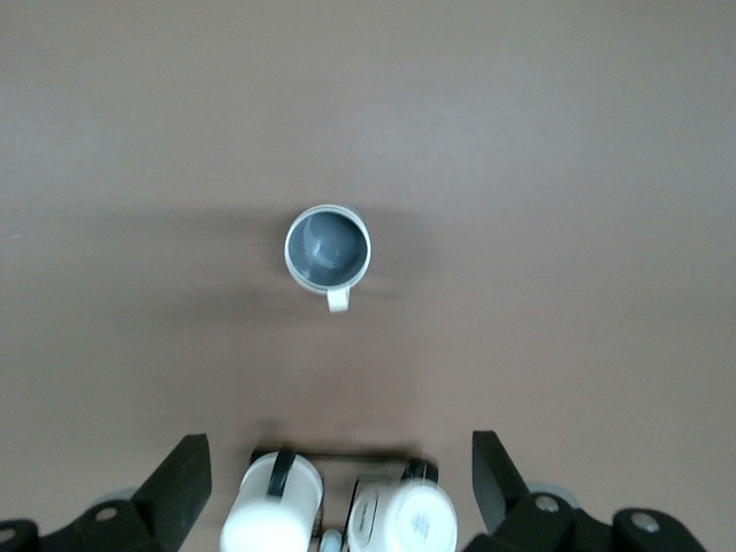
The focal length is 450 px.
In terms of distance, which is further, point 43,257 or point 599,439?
point 599,439

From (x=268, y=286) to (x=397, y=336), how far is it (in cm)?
16.3

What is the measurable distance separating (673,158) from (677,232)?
0.278 ft

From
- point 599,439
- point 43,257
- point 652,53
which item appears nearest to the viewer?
point 652,53

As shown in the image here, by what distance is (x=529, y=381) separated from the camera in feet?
1.787

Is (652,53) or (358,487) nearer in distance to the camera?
(652,53)

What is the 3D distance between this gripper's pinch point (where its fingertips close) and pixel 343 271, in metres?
0.337

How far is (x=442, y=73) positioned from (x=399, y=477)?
481 millimetres

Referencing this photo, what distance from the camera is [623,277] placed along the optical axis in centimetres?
51.7

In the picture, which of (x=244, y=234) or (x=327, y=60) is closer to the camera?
(x=327, y=60)

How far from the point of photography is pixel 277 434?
0.562m

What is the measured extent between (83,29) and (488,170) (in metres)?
0.458

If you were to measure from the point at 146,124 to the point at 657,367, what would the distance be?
0.661 m

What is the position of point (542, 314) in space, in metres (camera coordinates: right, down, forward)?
(0.203, 0.044, 0.527)

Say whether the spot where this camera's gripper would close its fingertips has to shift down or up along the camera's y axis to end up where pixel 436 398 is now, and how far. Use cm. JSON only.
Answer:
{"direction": "down", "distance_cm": 9.0}

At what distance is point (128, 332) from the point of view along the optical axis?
0.536 metres

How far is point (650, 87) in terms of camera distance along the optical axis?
1.556ft

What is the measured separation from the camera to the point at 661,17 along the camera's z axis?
1.511 feet

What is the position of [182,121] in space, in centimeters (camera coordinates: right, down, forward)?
(-20.7, -17.2, 48.5)

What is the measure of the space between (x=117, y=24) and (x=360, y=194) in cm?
31.1

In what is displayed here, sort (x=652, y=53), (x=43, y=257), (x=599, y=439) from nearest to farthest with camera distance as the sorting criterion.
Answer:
1. (x=652, y=53)
2. (x=43, y=257)
3. (x=599, y=439)

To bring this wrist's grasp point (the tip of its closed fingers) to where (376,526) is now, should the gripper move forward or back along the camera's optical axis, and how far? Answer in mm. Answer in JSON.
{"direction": "forward", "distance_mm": 270}

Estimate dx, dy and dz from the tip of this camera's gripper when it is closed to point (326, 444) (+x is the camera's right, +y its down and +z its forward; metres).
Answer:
(-0.046, 0.152, 0.401)

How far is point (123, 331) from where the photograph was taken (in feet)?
1.757

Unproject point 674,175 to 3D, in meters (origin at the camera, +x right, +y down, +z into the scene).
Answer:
(0.340, -0.115, 0.493)

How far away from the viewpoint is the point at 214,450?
1.859 ft

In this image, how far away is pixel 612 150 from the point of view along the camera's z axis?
0.488 m
